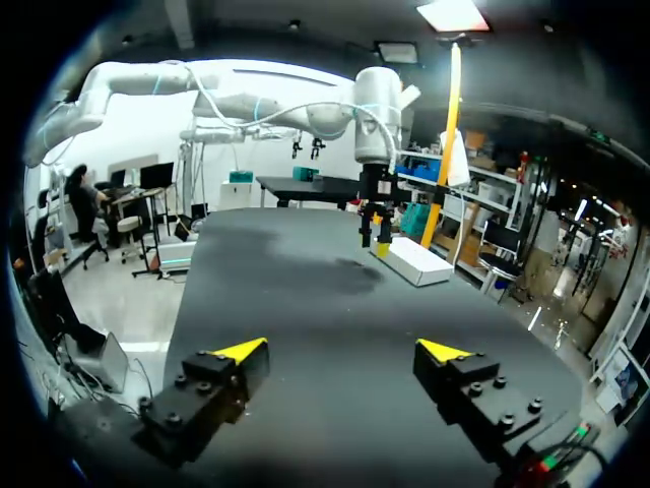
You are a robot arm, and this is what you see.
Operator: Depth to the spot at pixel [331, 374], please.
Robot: about 0.237 m
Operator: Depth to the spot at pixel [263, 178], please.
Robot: about 2.138 m
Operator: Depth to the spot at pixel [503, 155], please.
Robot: about 1.766 m
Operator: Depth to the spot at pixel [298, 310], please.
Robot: about 0.339 m
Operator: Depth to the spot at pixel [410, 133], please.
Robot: about 3.297 m
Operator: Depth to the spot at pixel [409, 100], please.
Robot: about 0.942 m
